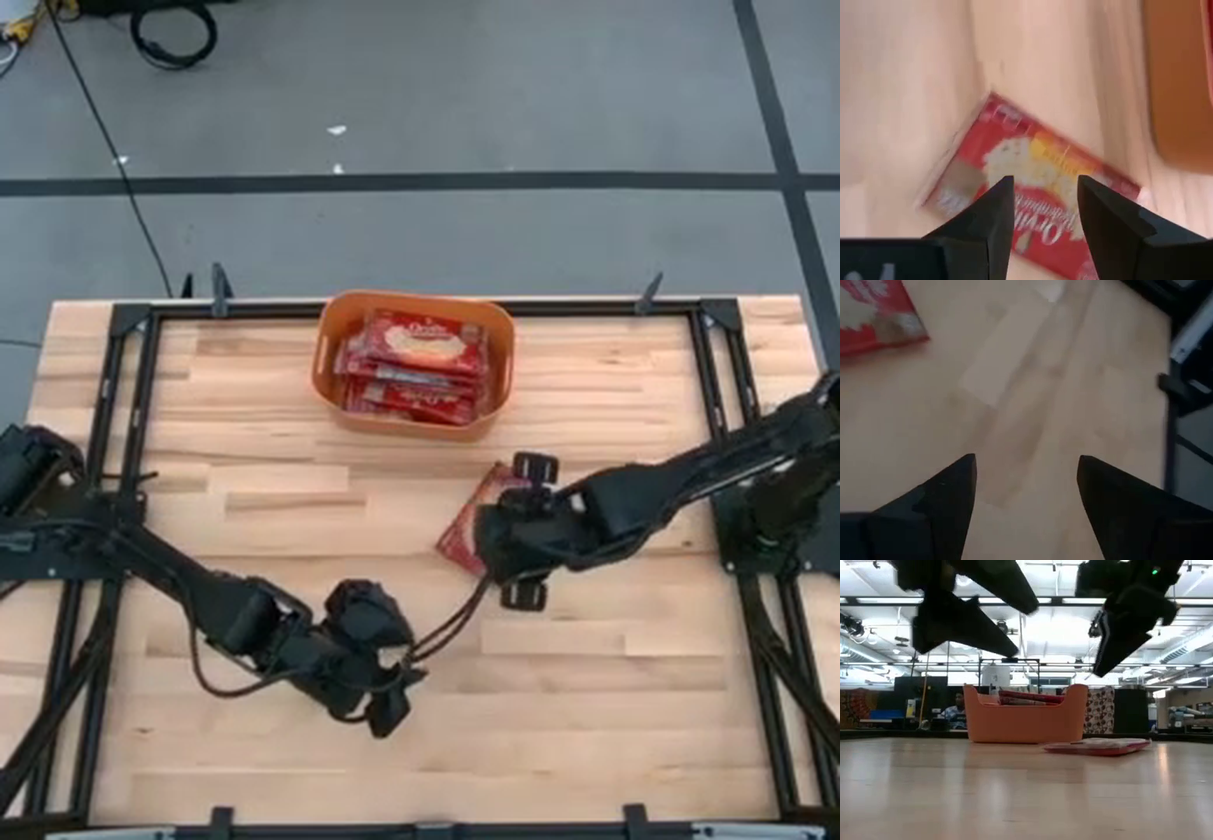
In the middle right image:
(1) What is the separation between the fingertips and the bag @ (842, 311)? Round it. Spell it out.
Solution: twenty centimetres
